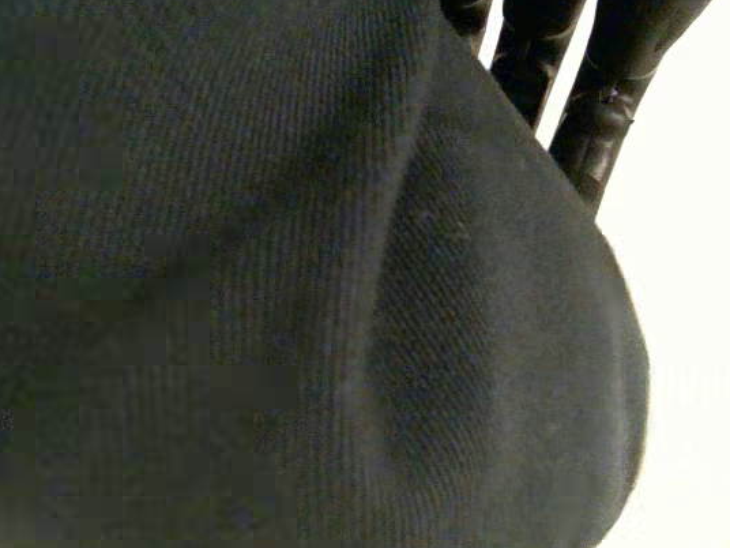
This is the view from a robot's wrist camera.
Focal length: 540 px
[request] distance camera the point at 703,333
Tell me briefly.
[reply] Looks like 0.441m.
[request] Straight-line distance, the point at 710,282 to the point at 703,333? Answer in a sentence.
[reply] I get 0.045m.
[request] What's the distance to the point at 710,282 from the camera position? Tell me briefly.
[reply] 0.449m, roughly.
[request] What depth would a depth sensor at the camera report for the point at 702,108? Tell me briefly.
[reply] Depth: 0.492m.
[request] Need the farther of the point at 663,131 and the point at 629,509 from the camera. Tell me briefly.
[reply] Looks like the point at 663,131.
